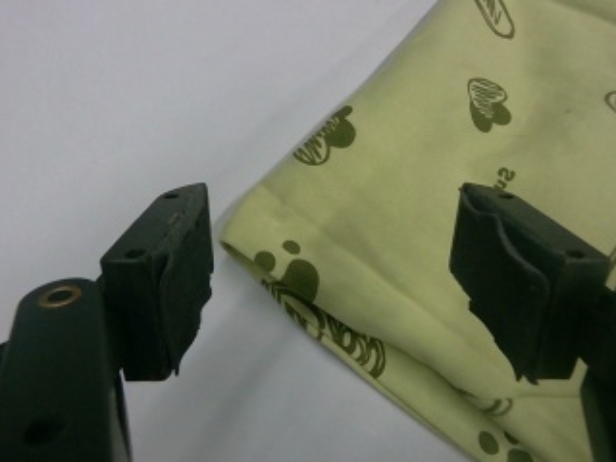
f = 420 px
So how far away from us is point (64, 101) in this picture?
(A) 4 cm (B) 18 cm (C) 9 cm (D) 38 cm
B
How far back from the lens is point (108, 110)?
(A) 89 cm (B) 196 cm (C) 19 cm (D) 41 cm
C
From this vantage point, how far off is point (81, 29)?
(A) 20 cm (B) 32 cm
A
